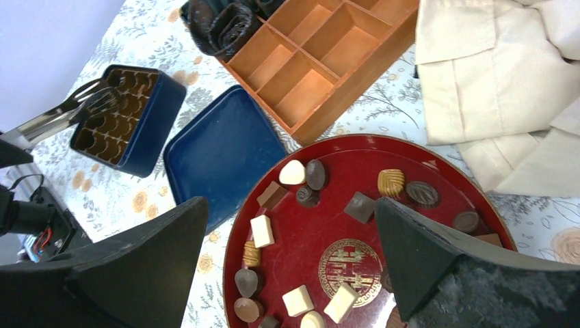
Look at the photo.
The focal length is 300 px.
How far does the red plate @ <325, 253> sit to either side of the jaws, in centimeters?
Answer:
3.7 cm to the right
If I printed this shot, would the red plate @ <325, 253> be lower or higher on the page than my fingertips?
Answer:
lower
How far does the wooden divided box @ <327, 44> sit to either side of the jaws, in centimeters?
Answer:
4.8 cm to the right
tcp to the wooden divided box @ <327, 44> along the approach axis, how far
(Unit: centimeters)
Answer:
around 31.0 cm
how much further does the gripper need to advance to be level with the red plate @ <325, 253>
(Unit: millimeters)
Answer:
around 58 mm
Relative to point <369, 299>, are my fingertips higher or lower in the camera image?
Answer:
higher
